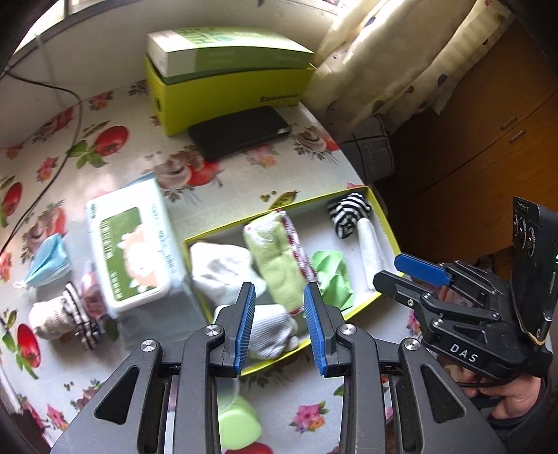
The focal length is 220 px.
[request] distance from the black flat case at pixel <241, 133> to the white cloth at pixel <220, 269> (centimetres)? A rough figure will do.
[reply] 22 cm.
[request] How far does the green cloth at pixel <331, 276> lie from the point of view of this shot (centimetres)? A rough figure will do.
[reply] 24 cm.
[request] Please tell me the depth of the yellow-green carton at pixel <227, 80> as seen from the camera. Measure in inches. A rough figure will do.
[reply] 10 in.
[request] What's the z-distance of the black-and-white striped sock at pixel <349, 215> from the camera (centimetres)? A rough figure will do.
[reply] 29 cm.
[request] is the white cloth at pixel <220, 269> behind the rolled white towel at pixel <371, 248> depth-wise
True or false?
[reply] False.
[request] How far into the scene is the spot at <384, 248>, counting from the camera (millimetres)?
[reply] 318 mm.
